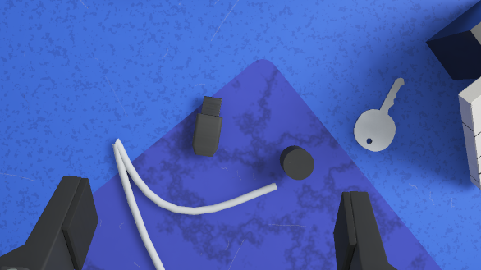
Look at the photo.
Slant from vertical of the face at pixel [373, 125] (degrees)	90
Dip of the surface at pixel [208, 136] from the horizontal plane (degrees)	0
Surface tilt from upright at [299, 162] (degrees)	90
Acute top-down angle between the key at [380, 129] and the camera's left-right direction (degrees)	62
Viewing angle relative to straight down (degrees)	5
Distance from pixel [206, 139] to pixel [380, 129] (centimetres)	12
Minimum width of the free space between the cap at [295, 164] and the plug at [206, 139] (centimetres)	4
